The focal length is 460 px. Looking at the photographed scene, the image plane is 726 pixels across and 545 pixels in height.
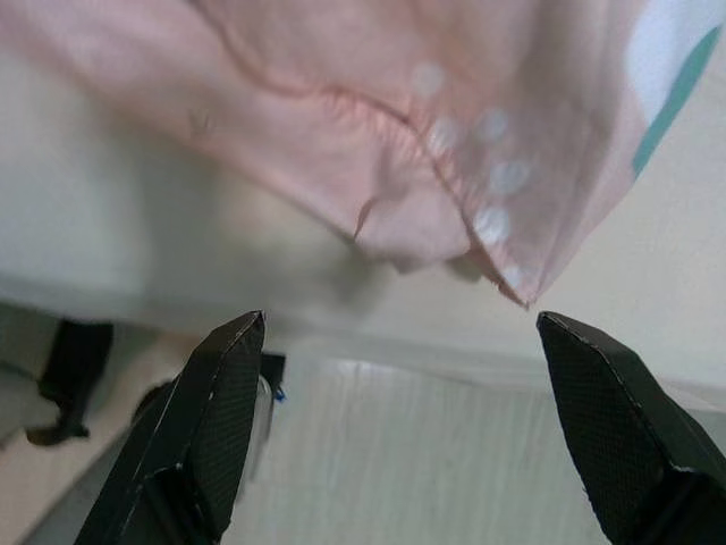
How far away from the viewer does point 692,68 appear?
12.8 cm

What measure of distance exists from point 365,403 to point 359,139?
0.551m

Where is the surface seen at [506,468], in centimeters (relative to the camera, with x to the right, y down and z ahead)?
(22.2, 31.3, 70.0)

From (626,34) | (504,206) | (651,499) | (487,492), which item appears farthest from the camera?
(487,492)

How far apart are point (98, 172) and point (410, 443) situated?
1.984 feet

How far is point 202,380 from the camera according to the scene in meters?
0.078

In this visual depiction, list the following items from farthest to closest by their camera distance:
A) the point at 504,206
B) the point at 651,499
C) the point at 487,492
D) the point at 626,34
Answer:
the point at 487,492 > the point at 504,206 > the point at 626,34 > the point at 651,499

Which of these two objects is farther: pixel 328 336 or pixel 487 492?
pixel 487 492

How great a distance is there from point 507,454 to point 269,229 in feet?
2.121

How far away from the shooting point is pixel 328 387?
664 mm

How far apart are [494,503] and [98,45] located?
750mm

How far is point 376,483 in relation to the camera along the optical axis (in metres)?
0.671

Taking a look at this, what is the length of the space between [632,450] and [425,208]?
12.0 centimetres

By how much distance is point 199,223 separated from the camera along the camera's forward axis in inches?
7.64

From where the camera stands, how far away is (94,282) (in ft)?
0.632

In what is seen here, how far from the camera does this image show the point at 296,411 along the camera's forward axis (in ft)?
2.151

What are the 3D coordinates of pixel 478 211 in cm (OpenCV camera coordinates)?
(4.3, -2.0, 16.8)

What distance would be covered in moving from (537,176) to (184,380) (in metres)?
0.118

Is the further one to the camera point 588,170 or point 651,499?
point 588,170

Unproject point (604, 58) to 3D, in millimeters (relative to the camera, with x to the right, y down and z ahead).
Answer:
(65, -55, 121)

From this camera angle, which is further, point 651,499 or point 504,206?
point 504,206

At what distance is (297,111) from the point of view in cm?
17.9

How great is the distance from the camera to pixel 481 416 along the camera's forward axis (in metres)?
0.698
